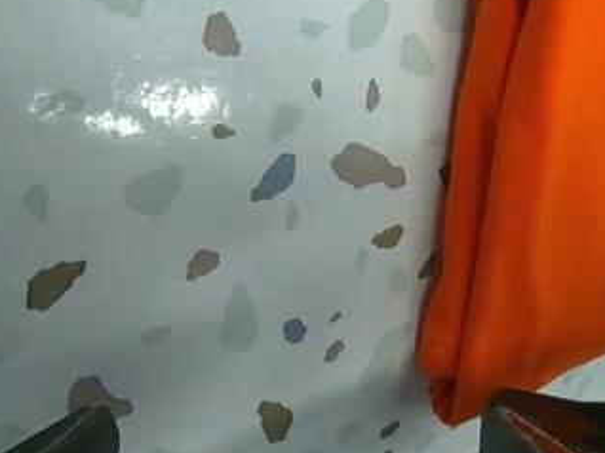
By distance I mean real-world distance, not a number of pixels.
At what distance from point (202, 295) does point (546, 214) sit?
0.11 metres

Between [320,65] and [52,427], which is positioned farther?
[320,65]

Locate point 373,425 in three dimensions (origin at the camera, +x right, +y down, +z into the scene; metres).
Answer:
(0.026, 0.071, 0.260)

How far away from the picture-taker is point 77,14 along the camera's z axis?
0.15 metres

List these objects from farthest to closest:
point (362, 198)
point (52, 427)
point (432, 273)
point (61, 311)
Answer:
point (432, 273)
point (362, 198)
point (61, 311)
point (52, 427)

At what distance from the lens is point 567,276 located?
0.825 feet

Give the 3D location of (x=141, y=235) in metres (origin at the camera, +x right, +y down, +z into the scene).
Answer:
(-0.038, 0.002, 0.177)

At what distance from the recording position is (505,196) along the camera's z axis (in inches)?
8.71

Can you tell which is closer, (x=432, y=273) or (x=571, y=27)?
(x=571, y=27)

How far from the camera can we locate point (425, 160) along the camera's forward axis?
23.0cm

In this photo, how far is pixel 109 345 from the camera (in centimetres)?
18.1

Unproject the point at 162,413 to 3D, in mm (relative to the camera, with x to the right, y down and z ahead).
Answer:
(-38, 51, 198)

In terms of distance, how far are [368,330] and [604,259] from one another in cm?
9.3

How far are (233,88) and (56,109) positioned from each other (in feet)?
0.14

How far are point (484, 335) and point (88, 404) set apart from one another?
0.419ft

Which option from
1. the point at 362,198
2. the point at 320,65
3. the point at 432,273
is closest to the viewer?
the point at 320,65

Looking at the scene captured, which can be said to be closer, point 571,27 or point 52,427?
point 52,427

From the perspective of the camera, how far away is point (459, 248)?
0.774 ft

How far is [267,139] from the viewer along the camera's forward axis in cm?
19.0

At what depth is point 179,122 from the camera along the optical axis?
174 mm

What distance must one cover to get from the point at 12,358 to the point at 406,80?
0.416ft

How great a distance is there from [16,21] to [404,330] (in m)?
0.16

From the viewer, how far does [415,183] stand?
23.1cm
